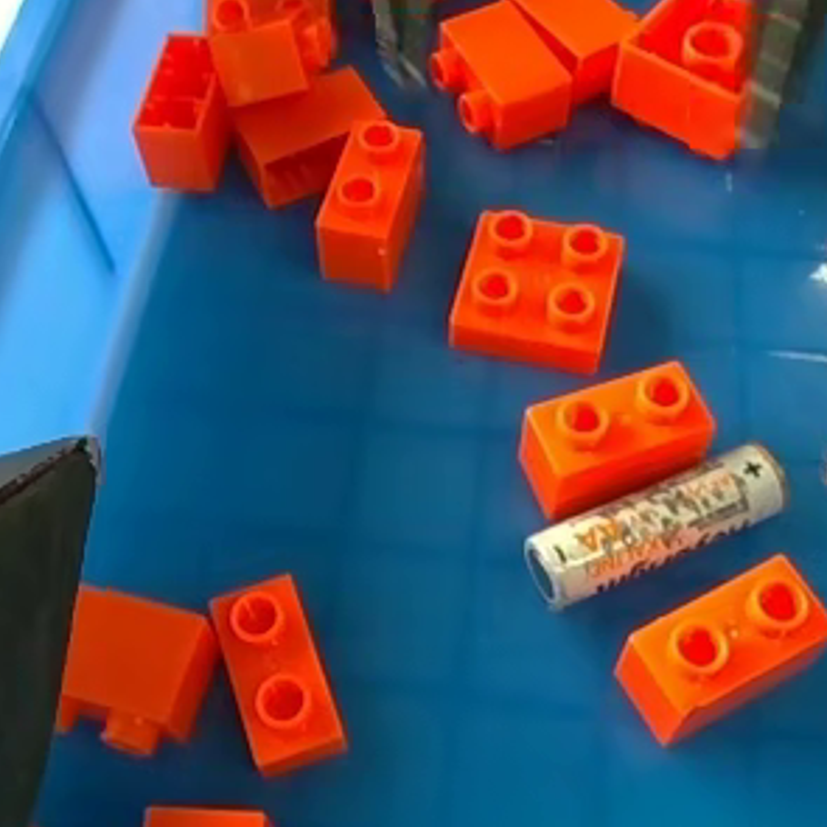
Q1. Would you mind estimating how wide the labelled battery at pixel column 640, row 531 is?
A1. 1.2 cm.

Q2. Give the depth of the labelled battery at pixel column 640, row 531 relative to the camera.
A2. 18.9 cm.

